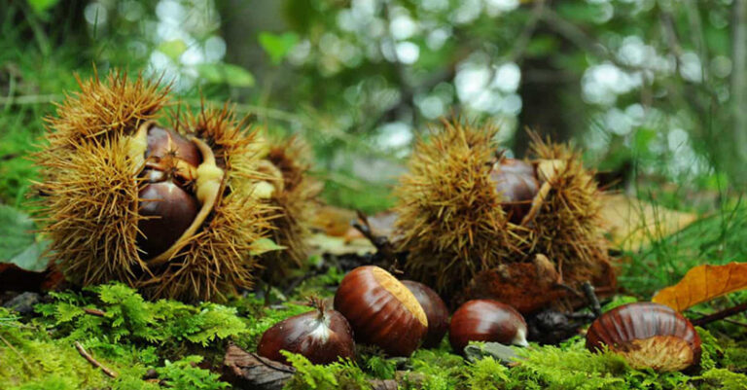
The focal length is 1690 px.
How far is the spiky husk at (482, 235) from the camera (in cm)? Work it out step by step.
Endpoints: (395, 208), (600, 208)
Real size ≈ 7.4 cm
Size in the image = 600 - 395 = 205 px
Depth = focal length · real size / size in the image = 1690 · 7.4 / 205 = 61.0 cm
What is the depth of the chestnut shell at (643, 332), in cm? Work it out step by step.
Endpoints: (585, 335), (701, 350)
Real size ≈ 3.9 cm
Size in the image = √((701 - 585)² + (350 - 335)²) = 117 px
Depth = focal length · real size / size in the image = 1690 · 3.9 / 117 = 56.3 cm
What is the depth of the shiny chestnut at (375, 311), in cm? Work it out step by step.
Endpoints: (345, 274), (416, 349)
Real size ≈ 3.4 cm
Size in the image = √((416 - 345)² + (349 - 274)²) = 103 px
Depth = focal length · real size / size in the image = 1690 · 3.4 / 103 = 55.8 cm
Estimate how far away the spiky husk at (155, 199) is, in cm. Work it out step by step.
Endpoints: (42, 209), (274, 209)
Real size ≈ 7.9 cm
Size in the image = 274 - 42 = 232 px
Depth = focal length · real size / size in the image = 1690 · 7.9 / 232 = 57.5 cm
